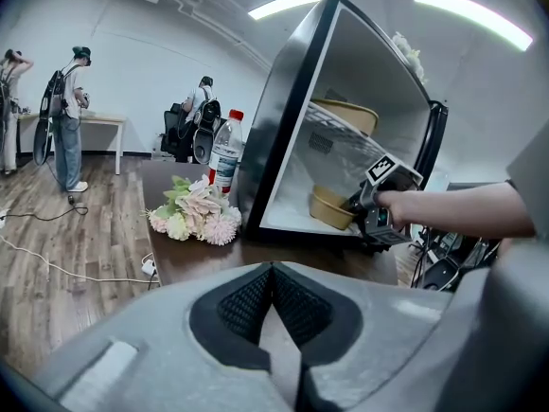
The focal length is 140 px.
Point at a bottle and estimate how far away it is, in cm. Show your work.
Position in the image: (226, 149)
Edge pixels: (213, 146), (240, 154)
Span in the image = √((240 − 213)² + (154 − 146)²) = 28 px
Actual span ≈ 6.3 cm
Distance from the camera = focal length × actual span ÷ span in the image = 140 × 6.3 ÷ 28 = 31.5 cm
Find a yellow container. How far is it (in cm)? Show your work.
Position in the image: (326, 203)
Edge pixels: (311, 198), (352, 218)
Span in the image = √((352 − 311)² + (218 − 198)²) = 46 px
Actual span ≈ 10.5 cm
Distance from the camera = focal length × actual span ÷ span in the image = 140 × 10.5 ÷ 46 = 32.0 cm
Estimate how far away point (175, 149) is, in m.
1.872
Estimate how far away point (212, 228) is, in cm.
21.4
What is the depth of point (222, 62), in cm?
224.9
